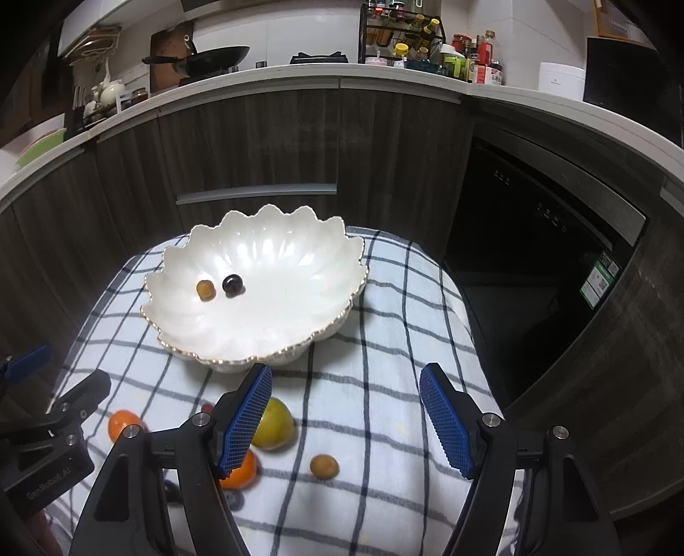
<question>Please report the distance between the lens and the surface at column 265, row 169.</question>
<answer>0.721 m.</answer>
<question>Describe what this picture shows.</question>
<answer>A gripper with blue pads reaches over a checked cloth holding small round fruits and a white scalloped bowl, with dark kitchen cabinets and a counter behind.</answer>
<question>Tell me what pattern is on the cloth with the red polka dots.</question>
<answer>It has dark checked lines, not red polka dots.</answer>
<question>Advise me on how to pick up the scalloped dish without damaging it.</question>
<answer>Grip it gently and keep it level.</answer>
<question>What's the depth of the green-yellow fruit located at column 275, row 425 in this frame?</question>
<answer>0.185 m.</answer>
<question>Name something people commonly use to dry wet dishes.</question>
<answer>A dish towel.</answer>
